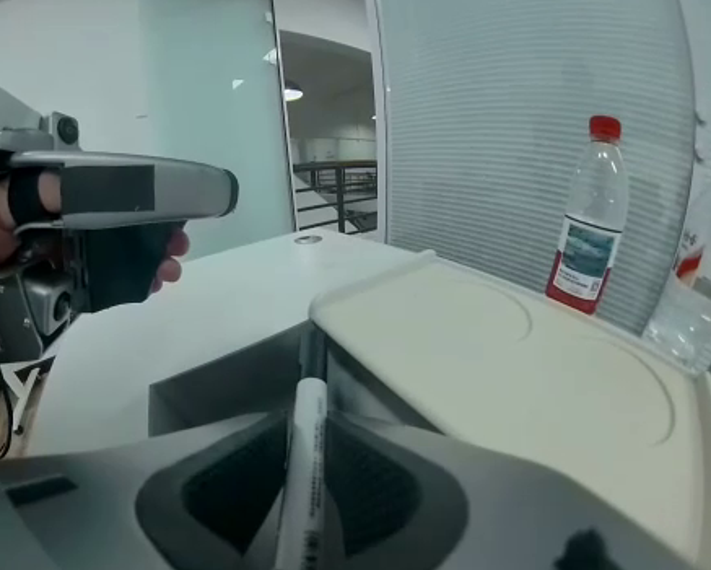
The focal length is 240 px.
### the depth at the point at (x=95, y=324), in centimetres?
25.2 cm.

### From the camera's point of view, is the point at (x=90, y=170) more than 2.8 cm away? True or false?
True.

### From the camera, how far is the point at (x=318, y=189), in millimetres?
2374 mm.

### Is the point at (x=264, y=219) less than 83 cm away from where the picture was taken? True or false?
False.

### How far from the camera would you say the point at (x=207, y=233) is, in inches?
56.3 in.

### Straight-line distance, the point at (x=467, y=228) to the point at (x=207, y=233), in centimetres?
150.8 cm.

